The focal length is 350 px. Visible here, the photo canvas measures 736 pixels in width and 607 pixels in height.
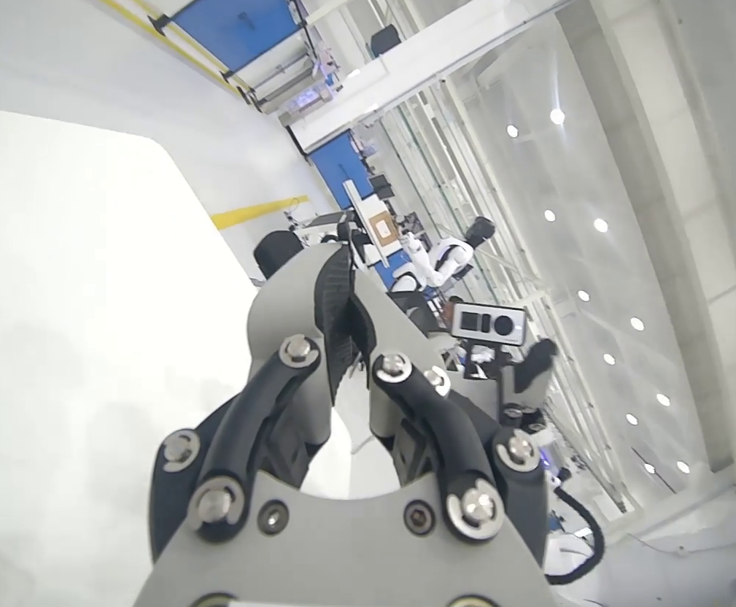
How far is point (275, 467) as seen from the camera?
79mm

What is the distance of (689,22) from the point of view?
99.97 inches

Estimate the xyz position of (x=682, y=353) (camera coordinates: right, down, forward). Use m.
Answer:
(4.093, 0.662, 4.603)

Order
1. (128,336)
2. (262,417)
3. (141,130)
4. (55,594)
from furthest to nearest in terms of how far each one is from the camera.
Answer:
(141,130)
(128,336)
(55,594)
(262,417)

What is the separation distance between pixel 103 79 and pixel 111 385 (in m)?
2.09

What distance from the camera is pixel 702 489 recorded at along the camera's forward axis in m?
4.71

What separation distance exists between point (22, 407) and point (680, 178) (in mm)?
4785

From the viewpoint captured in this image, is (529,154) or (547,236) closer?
(529,154)

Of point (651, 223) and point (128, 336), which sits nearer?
point (128, 336)

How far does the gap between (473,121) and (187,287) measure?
5820 mm

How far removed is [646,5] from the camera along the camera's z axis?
274.0cm

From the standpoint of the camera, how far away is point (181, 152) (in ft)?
6.62

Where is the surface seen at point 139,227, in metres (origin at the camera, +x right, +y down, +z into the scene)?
(-0.252, -0.083, 0.360)

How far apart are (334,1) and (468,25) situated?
176.3 centimetres

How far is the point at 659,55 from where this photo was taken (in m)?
2.92

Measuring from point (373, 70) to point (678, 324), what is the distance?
497.5 centimetres

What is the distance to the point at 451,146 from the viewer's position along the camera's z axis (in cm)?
548.8

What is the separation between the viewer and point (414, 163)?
18.741 feet

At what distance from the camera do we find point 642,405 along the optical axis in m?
5.57

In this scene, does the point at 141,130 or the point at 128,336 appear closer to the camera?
the point at 128,336

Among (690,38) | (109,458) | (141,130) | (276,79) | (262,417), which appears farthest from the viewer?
(276,79)

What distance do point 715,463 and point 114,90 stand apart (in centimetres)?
786.2

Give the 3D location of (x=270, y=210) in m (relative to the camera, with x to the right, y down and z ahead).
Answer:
(-0.876, -0.846, 3.071)
